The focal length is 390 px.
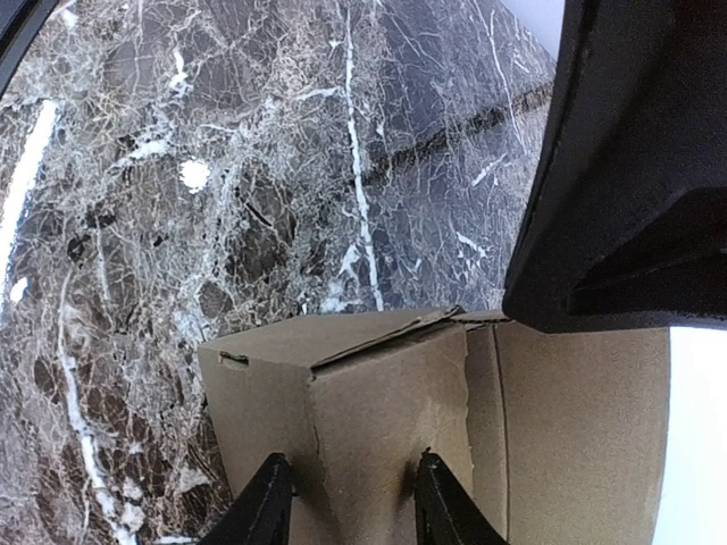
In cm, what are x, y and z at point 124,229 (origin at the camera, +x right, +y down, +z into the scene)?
(-10.1, -1.9, 15.1)

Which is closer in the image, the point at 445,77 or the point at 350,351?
the point at 350,351

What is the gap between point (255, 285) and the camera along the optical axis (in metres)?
0.19

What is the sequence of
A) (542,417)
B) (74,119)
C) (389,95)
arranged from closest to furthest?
(542,417), (74,119), (389,95)

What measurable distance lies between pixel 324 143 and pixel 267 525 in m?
0.20

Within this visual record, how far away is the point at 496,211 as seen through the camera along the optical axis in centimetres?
32.8

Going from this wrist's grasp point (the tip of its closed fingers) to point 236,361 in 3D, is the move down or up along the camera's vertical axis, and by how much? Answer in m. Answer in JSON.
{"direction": "up", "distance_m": 0.023}

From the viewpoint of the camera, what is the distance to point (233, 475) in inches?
5.85

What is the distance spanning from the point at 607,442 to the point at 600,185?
97mm

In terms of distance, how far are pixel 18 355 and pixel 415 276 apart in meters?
0.23

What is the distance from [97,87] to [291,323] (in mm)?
150

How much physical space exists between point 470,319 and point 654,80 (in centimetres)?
10.6

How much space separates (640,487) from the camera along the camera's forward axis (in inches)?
3.19

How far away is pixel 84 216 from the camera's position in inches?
5.52

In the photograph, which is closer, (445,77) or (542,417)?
(542,417)

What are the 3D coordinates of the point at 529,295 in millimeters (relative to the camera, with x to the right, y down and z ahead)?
(33, 4, 68)

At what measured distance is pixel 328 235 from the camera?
21.6 centimetres

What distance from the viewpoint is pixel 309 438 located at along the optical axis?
0.08 metres

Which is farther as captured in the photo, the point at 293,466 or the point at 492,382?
the point at 492,382

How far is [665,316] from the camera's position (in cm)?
5.3

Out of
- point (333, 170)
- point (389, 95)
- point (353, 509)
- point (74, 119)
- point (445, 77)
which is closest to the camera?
point (353, 509)

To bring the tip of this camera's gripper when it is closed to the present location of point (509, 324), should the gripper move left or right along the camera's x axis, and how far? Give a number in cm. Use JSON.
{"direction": "right", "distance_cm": 4.8}

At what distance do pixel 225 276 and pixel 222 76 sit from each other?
0.11 m

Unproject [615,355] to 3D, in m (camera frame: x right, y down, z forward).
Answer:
(0.075, 0.023, 0.092)

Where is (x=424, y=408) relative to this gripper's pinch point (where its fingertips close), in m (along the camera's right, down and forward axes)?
(0.019, -0.015, 0.008)

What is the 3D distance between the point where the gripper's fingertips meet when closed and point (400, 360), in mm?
32

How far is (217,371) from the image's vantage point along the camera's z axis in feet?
0.45
